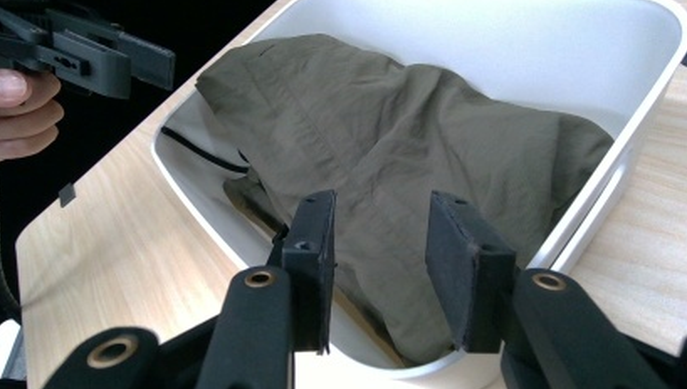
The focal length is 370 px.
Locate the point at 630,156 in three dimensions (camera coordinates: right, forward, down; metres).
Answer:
(0.122, 0.154, -0.016)

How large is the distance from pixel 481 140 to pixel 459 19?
9.6 centimetres

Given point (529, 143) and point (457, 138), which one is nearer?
point (529, 143)

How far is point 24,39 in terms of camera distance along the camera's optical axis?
0.600 ft

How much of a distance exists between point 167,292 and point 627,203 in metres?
0.337

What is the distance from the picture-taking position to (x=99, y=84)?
187 millimetres

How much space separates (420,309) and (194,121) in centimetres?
23.0

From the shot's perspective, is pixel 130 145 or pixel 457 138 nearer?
pixel 457 138

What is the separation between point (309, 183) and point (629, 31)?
179 millimetres

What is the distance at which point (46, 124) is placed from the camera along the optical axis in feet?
0.816

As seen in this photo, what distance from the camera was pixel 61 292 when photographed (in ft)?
1.230

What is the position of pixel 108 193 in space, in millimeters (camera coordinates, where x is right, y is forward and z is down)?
(-294, 453, -1)

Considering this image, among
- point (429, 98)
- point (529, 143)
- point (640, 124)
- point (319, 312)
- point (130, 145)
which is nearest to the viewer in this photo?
point (319, 312)

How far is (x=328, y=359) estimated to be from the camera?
220 mm

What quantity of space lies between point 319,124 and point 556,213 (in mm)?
147

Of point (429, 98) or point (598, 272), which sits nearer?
point (598, 272)

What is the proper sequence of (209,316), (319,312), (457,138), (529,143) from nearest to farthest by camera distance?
1. (319,312)
2. (529,143)
3. (457,138)
4. (209,316)

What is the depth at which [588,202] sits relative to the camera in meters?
0.121

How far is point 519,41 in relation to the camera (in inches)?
8.43

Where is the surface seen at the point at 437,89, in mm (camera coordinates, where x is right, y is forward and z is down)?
(64, 248, -72)

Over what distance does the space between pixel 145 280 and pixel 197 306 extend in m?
0.078

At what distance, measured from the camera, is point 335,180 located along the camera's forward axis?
0.759 feet

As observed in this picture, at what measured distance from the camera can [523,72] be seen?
0.226m
